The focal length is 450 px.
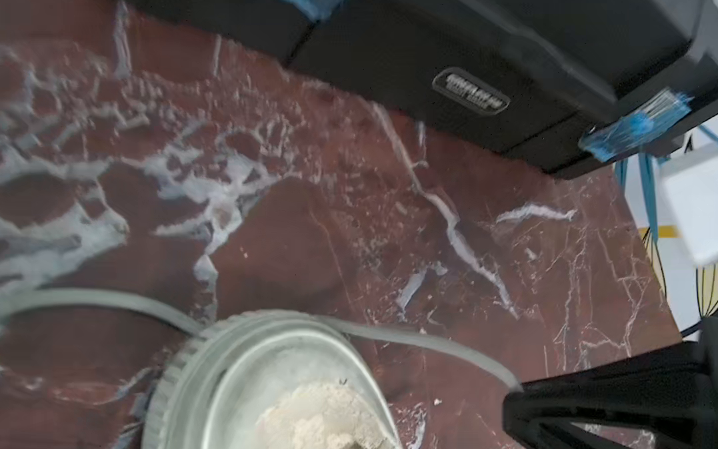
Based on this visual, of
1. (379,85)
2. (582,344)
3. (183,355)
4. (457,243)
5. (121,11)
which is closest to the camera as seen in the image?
(183,355)

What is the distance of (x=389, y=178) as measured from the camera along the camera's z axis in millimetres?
302

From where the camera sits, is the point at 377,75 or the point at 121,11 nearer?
the point at 121,11

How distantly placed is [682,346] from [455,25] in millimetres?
173

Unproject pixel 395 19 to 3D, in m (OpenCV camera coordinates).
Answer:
(0.021, -0.098, 0.232)

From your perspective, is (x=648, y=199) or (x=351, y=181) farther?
(x=648, y=199)

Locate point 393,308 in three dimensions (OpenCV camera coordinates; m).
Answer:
(0.023, 0.048, 0.274)

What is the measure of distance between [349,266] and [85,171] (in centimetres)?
12.5

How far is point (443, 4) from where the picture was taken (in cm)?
21.1

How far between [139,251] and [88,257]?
0.017 m

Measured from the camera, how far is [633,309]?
1.394ft

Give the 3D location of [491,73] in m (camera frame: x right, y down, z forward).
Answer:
(0.082, -0.087, 0.266)

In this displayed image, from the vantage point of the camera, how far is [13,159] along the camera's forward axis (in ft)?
0.678

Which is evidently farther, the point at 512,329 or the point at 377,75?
the point at 512,329

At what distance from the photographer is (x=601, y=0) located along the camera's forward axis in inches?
8.45

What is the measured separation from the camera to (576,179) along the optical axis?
43.7 centimetres

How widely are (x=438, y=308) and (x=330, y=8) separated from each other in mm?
176

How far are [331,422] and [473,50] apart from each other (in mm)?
193

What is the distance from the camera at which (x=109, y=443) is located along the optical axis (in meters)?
0.191

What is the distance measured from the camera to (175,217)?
22.9cm

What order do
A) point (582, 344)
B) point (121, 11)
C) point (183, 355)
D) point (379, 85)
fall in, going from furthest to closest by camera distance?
point (582, 344) → point (379, 85) → point (121, 11) → point (183, 355)

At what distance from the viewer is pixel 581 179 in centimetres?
44.4
